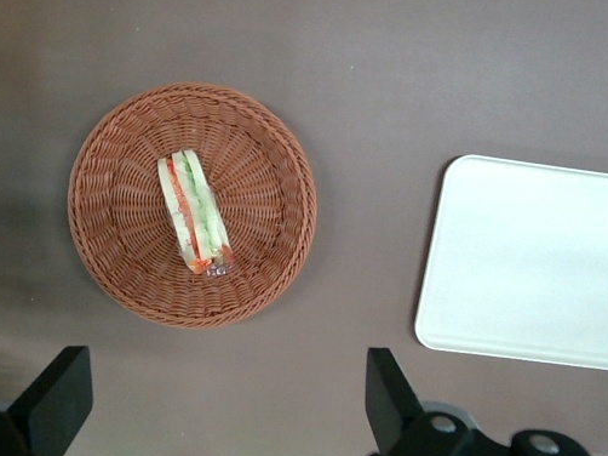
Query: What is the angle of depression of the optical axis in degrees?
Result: roughly 77 degrees
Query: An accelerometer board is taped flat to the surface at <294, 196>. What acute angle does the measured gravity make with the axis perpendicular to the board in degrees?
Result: roughly 59 degrees
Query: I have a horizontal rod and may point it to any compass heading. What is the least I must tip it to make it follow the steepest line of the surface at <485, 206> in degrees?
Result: roughly 0 degrees
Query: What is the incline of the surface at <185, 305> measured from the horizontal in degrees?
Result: roughly 53 degrees
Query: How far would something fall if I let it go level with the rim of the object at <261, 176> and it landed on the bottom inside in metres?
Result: roughly 0.044 m
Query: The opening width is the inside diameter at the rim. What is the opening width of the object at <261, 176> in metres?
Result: roughly 0.275 m
